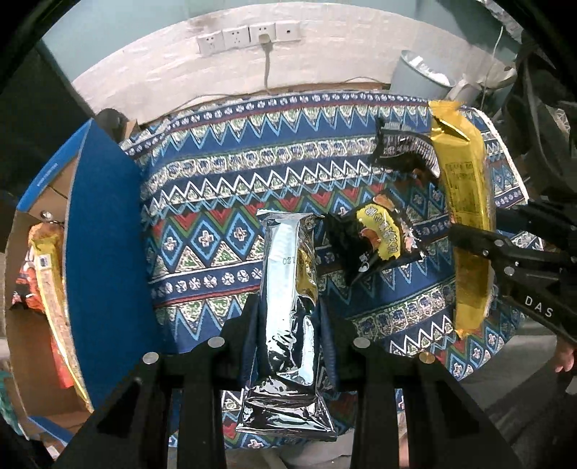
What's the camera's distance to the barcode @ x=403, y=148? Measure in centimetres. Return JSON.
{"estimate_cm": 21.7}
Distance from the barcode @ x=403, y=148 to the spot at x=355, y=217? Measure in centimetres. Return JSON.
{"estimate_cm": 11.9}
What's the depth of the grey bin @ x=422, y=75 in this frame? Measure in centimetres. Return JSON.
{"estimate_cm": 46.8}
